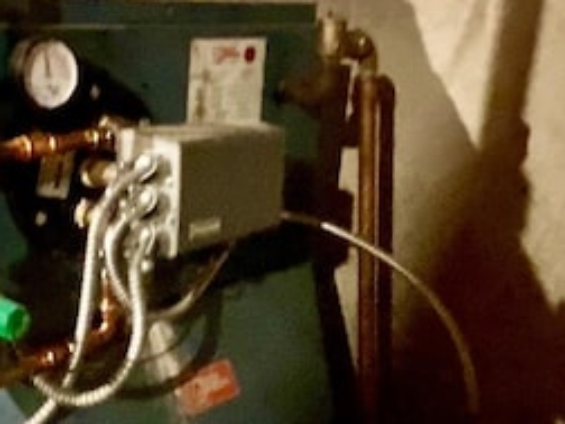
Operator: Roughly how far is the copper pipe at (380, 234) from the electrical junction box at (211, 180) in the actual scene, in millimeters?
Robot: 359mm
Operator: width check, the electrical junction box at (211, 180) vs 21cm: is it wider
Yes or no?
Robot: No
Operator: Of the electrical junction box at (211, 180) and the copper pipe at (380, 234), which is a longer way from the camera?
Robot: The copper pipe
